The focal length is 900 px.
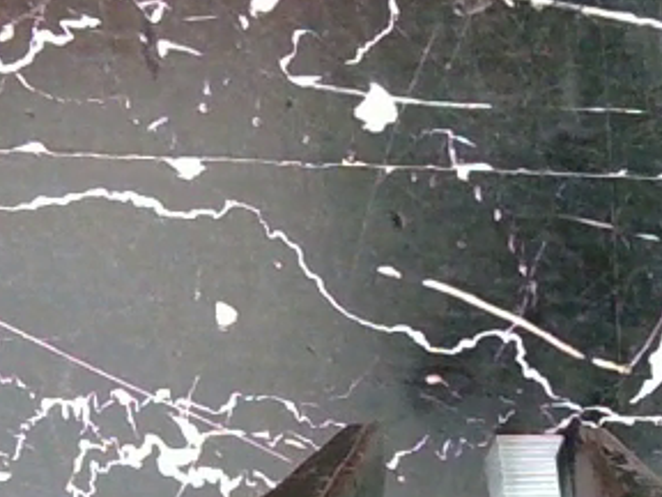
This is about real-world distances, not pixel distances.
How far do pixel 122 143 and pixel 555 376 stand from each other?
8.3cm

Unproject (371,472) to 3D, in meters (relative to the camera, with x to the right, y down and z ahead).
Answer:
(0.006, 0.033, 0.131)

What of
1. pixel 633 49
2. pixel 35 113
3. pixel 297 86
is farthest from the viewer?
pixel 35 113

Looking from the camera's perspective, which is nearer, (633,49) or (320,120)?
(633,49)

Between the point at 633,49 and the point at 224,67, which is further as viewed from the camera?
the point at 224,67

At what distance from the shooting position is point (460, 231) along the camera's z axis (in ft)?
0.47

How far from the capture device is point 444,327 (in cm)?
14.9

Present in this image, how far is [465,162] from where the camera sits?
139 mm

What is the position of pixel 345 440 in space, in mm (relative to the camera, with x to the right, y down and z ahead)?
(2, 29, 135)

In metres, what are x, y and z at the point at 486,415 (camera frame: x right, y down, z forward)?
(0.027, 0.029, 0.151)

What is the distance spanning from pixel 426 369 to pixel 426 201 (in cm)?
3.0

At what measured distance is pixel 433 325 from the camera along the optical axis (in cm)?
15.0

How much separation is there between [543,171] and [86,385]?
0.10 m

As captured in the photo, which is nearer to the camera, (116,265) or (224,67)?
(224,67)

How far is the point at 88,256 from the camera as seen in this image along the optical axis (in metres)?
0.17

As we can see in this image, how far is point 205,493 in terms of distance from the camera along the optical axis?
0.18 metres

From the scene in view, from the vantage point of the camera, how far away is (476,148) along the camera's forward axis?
137 mm

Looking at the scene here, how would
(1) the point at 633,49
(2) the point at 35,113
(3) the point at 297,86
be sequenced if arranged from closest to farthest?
(1) the point at 633,49 → (3) the point at 297,86 → (2) the point at 35,113

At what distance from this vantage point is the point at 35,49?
164 millimetres

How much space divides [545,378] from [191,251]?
6.6cm

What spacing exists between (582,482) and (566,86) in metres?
0.06

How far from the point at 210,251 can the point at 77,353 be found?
0.04m

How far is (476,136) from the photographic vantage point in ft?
0.45
